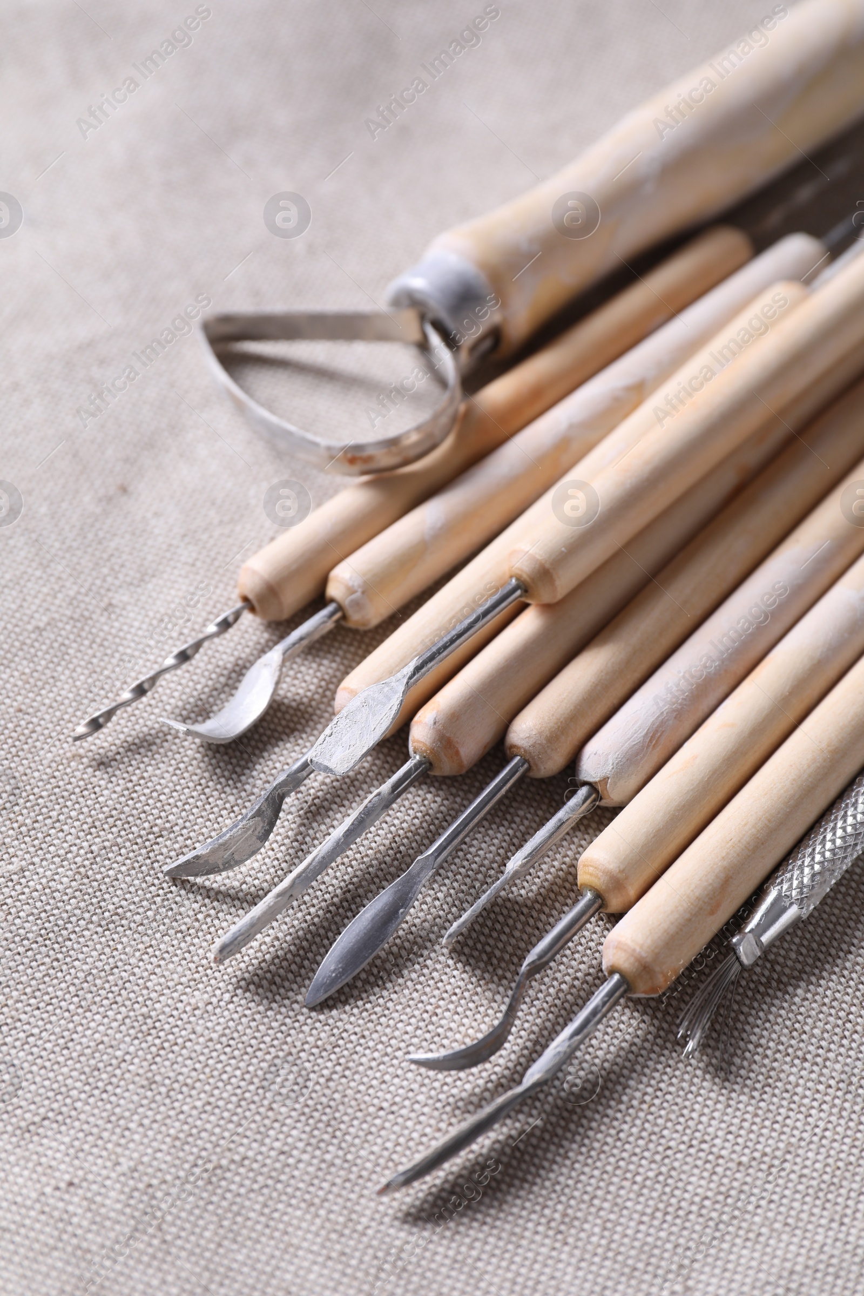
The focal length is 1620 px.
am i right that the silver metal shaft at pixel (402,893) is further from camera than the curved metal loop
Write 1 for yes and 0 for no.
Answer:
0
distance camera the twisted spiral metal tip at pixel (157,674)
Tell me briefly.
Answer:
Approximately 21.8 centimeters.
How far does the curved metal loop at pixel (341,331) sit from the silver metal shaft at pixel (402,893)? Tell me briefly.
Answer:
~9.6 centimeters
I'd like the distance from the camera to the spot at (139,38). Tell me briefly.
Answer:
About 28.2 centimeters.
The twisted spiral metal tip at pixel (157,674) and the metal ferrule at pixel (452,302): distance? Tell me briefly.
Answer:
It comes to 7.0 centimeters.
